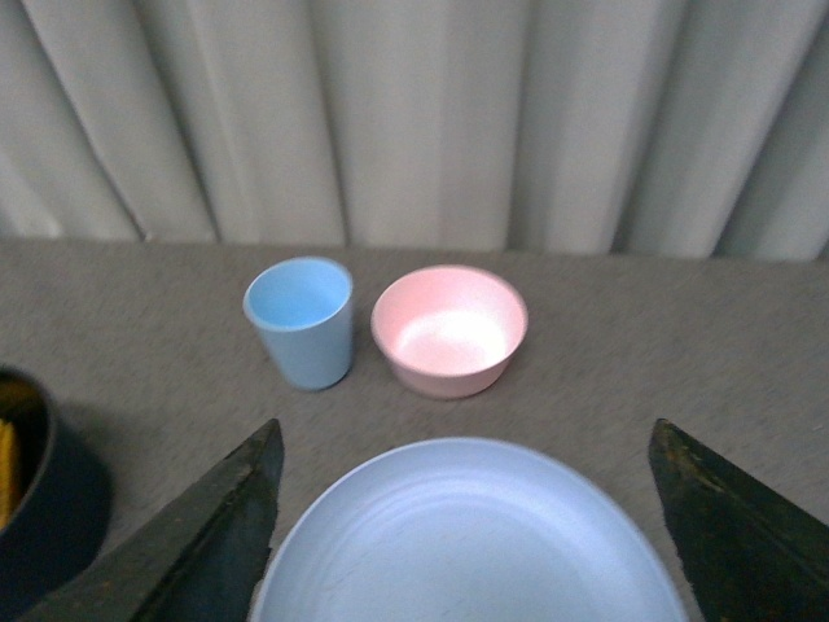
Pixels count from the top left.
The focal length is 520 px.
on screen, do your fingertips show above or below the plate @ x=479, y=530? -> above
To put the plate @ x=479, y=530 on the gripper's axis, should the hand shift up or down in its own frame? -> down
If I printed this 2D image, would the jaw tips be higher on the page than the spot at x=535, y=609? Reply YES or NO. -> YES
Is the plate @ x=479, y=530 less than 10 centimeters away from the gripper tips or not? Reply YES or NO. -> NO
